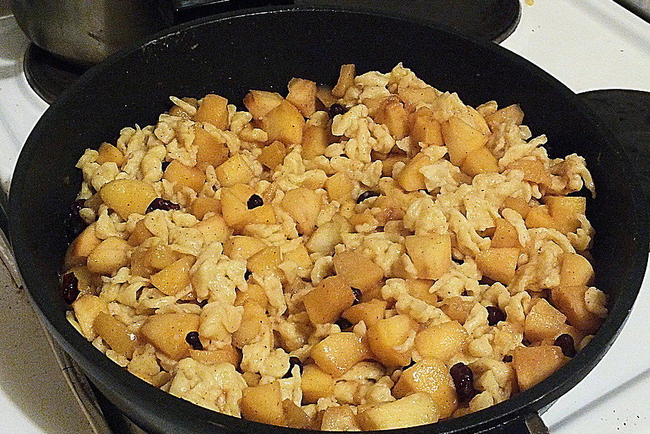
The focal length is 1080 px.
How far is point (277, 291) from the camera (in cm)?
47.8
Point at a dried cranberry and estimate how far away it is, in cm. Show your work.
Pixel: (74, 220)
Endpoints: (71, 241), (79, 199)
Apparent size = √((79 - 71)² + (241 - 199)²) = 43 px
Real size ≈ 2.0 cm
Distance from the camera = focal length · real size / apparent size = 1080 · 2.0 / 43 = 50.2 cm
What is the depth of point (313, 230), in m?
0.516
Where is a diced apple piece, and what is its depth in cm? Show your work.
Pixel: (400, 413)
Endpoints: (357, 420), (437, 407)
Apparent size = √((437 - 357)² + (420 - 407)²) = 81 px
Real size ≈ 3.1 cm
Distance from the camera = focal length · real size / apparent size = 1080 · 3.1 / 81 = 41.3 cm
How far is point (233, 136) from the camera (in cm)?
54.7
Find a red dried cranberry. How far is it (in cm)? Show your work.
Pixel: (463, 382)
Endpoints: (458, 363), (468, 401)
Apparent size = √((468 - 458)² + (401 - 363)²) = 39 px
Real size ≈ 1.6 cm
Distance from the camera = focal length · real size / apparent size = 1080 · 1.6 / 39 = 44.3 cm
